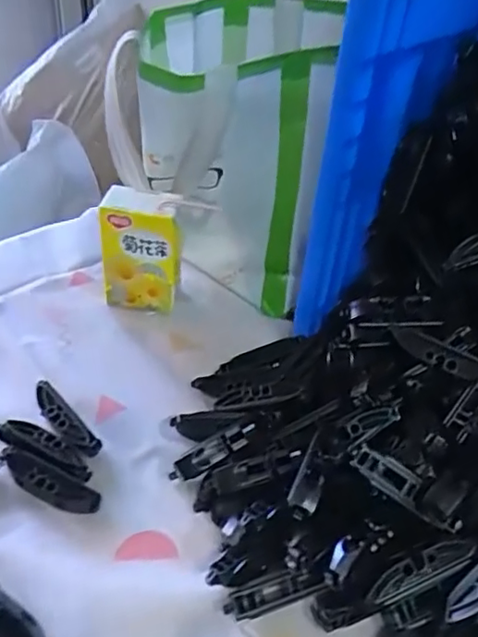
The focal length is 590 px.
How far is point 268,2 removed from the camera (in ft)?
1.726

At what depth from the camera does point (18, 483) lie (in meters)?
0.403

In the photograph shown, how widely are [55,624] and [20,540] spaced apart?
0.204ft

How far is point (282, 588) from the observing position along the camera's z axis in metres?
0.351

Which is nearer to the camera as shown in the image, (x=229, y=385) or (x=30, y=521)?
(x=30, y=521)

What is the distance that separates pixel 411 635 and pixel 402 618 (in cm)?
1.0

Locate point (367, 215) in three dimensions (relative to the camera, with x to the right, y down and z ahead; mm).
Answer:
(103, -82, 470)

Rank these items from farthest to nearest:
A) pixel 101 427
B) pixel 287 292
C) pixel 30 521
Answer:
pixel 287 292 > pixel 101 427 > pixel 30 521

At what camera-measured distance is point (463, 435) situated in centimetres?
37.6

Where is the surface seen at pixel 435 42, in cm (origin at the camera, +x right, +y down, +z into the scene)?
(13.9, -19.6, 41.5)

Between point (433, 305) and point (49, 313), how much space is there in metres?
0.334

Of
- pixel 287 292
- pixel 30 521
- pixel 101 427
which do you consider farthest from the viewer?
pixel 287 292

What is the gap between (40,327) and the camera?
52.4cm

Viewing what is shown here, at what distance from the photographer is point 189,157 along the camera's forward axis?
0.511 meters

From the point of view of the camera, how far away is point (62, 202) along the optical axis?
0.994 metres

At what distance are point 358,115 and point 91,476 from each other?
1.001ft

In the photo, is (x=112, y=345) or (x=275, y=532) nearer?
(x=275, y=532)

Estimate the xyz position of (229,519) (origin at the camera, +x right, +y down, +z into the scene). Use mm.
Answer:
(-6, 133, 390)

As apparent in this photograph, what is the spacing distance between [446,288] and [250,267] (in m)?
0.204

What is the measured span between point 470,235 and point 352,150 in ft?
0.384

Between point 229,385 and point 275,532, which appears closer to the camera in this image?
point 275,532

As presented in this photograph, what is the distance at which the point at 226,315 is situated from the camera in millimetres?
548

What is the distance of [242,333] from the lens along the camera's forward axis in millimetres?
524
